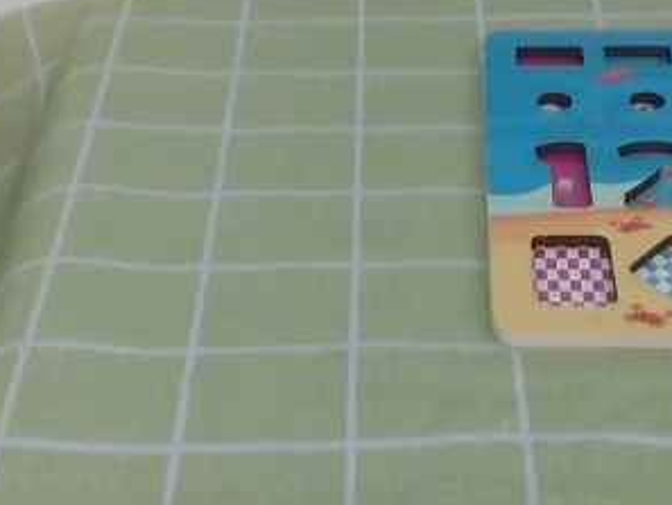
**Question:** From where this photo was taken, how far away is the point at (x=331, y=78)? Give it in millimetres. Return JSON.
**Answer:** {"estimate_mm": 523}

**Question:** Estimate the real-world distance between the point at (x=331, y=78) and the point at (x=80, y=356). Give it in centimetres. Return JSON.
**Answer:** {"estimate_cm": 18.3}

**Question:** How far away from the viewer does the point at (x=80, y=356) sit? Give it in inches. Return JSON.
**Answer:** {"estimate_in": 15.1}

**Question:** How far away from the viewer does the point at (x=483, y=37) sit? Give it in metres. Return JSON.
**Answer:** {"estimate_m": 0.542}

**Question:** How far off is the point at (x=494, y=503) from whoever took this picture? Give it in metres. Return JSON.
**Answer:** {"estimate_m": 0.330}

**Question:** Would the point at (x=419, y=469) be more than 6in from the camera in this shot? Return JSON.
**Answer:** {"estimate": true}

